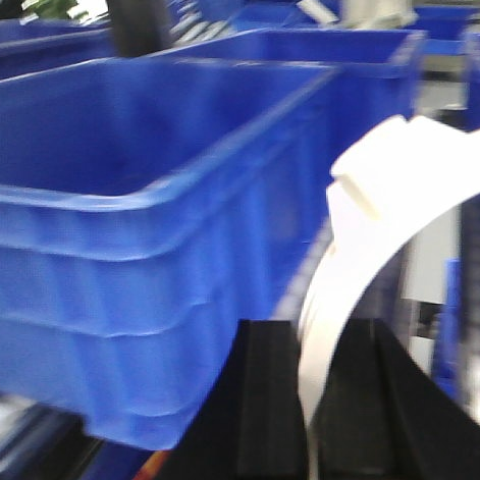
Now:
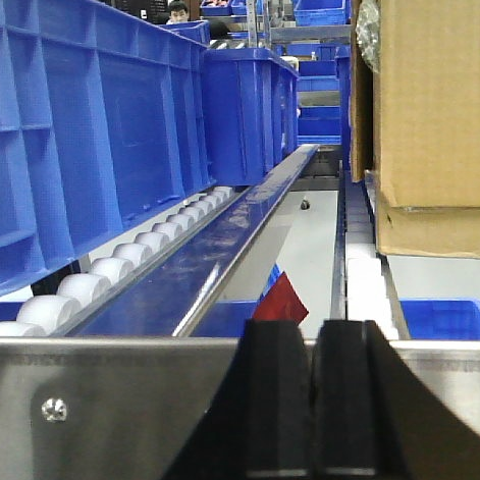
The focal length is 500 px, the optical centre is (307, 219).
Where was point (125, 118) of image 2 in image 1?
[277, 203]
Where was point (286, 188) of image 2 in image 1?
hidden
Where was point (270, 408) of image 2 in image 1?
on the gripper
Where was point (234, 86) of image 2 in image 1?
[371, 105]
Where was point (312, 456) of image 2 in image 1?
on the gripper
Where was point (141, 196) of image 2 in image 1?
[283, 261]
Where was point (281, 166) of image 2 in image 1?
hidden
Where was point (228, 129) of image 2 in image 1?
hidden
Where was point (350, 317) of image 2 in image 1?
out of view
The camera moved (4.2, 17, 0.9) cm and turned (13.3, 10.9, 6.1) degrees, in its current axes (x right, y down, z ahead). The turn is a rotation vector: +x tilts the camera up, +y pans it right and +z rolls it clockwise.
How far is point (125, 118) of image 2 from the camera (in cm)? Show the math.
Match in image 1: (277, 203)
Lens distortion: small
With the camera's turn undone = (277, 203) rotated by (-13.3, -10.9, -6.1) degrees = (182, 331)
Disparity in y = 331 - 118 = 213 px
Pixels from centre = 331 - 219 = 112 px
Depth = (focal length * move down - pixels from centre * move ahead) / disparity = (500 * 17 - 112 * 0.9) / 213 = (8500 - 100.8) / 213 = 8399.2 / 213 = 39.4 cm
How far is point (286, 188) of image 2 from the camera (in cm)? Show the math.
Match in image 1: hidden, so can't triangulate
Depth ~ 64.6 cm
